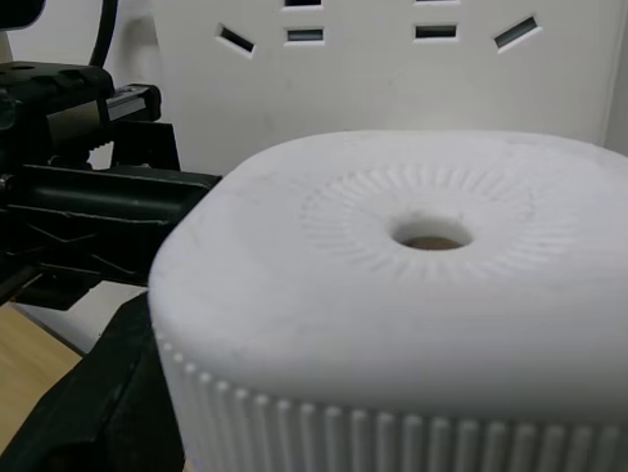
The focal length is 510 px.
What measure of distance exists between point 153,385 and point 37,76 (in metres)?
0.092

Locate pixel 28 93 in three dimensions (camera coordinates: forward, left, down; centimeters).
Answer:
(11.4, 6.3, -3.2)

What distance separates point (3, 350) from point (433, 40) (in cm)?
46.8

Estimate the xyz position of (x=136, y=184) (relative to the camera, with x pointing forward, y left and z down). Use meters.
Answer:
(0.106, 0.036, -0.011)

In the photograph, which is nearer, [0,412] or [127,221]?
[127,221]

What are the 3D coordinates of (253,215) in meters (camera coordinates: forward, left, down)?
(0.068, 0.008, -0.003)

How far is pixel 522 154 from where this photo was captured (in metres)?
0.072

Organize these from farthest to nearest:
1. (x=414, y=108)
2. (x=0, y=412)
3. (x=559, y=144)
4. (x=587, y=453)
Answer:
(x=0, y=412), (x=414, y=108), (x=559, y=144), (x=587, y=453)

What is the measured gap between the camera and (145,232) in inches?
4.06

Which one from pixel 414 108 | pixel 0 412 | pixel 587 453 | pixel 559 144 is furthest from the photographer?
pixel 0 412

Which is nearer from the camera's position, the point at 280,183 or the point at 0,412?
the point at 280,183

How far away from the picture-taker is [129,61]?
0.228 meters

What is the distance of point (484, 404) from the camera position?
0.053m

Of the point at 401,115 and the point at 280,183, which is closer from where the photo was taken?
the point at 280,183

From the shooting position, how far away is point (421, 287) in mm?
60

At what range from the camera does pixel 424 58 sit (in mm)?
94

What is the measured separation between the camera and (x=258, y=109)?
0.351 ft

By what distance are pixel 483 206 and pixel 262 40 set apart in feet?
0.190

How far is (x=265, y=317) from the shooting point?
0.191 feet

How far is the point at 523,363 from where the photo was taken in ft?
0.173
